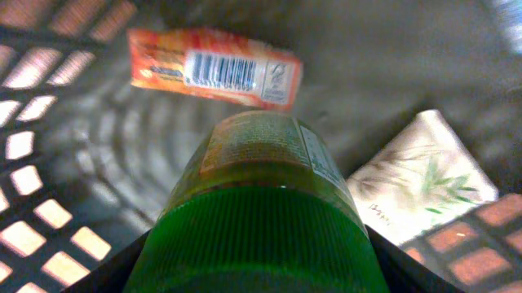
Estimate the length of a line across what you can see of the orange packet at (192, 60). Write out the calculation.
Real span: about 7.5 cm
Opposite edges: (130, 50), (300, 79)
Span in pixels = sqrt((300 - 130)^2 + (79 - 50)^2) = 172 px
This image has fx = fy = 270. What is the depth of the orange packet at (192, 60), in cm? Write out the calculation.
Distance = focal length * real span / span in pixels = 270 * 7.5 / 172 = 11.8 cm
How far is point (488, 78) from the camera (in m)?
0.163
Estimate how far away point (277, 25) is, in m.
0.155
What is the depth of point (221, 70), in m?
0.112
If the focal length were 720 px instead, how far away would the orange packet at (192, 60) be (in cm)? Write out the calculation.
Distance = focal length * real span / span in pixels = 720 * 7.5 / 172 = 31.4 cm
